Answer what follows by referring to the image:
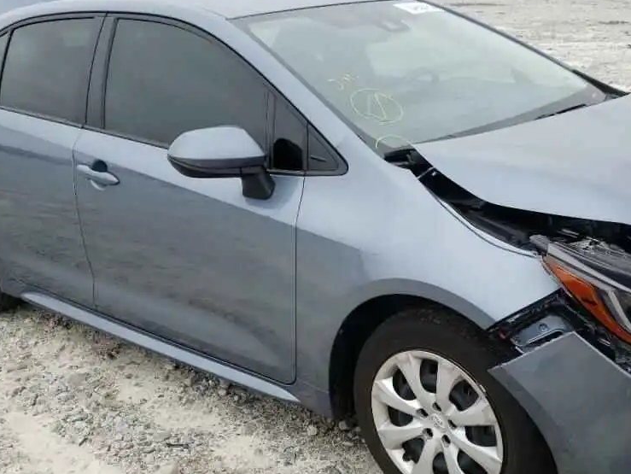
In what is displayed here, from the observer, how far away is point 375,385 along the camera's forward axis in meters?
2.86

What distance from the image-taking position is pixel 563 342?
91.6 inches

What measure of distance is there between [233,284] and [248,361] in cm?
30

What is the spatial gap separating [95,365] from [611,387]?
260 cm

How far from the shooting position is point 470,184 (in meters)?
2.66

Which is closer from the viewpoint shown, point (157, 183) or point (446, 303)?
point (446, 303)

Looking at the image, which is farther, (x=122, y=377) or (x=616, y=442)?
(x=122, y=377)

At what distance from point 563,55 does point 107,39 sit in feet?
32.9

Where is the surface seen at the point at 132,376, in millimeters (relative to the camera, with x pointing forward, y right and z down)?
(4054, -809, 620)

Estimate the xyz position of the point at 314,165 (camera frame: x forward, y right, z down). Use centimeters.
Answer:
(299, 0, -24)

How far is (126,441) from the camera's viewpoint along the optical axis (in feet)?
11.6

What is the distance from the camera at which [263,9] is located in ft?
11.6

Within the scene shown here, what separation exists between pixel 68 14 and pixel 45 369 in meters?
1.60

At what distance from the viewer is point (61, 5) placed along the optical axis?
4141mm

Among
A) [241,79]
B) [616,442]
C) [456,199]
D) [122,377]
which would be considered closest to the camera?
[616,442]

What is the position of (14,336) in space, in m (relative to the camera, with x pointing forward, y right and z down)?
(4.54, -1.48, 0.49)

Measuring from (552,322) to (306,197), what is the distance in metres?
0.96

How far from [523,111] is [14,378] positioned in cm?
252

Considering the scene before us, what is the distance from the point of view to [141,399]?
151 inches

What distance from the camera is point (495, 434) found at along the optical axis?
8.49 ft

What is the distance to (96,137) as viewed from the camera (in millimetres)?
3716

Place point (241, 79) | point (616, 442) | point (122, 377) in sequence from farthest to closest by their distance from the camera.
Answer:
point (122, 377)
point (241, 79)
point (616, 442)
